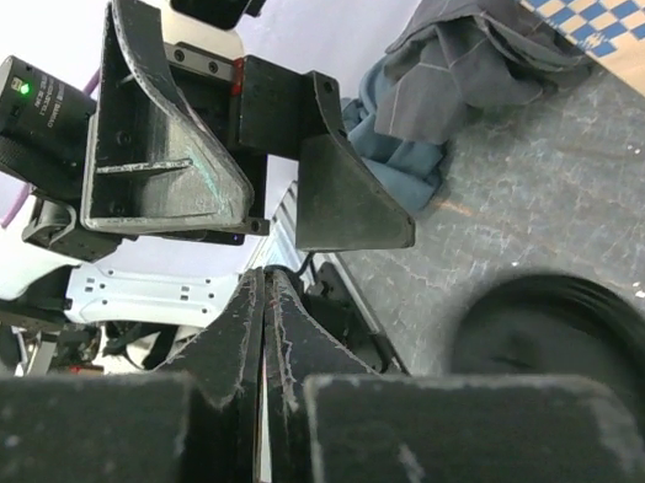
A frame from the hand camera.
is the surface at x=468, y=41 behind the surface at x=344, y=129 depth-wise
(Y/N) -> Y
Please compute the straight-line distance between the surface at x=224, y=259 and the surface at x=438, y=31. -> 593 mm
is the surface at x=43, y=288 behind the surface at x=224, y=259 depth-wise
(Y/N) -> N
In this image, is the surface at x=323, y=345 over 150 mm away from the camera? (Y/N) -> N
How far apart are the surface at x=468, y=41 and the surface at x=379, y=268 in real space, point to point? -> 285 mm
